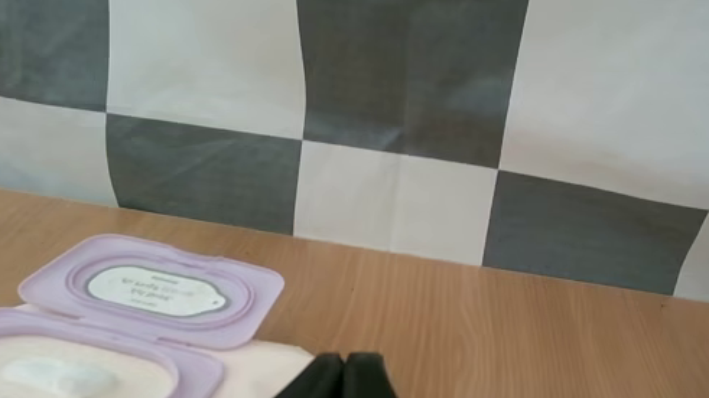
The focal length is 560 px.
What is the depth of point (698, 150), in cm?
38.5
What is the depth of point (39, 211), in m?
0.440
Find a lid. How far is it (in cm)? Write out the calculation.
Pixel: (146, 290)
Endpoints: (45, 266), (263, 317)
Size in pixels = sqrt((263 - 45)^2 + (317 - 266)^2) = 224 px
Physical size ≈ 10.7 cm
Depth = focal length * physical size / size in pixels = 560 * 10.7 / 224 = 26.8 cm
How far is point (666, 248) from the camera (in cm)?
42.5
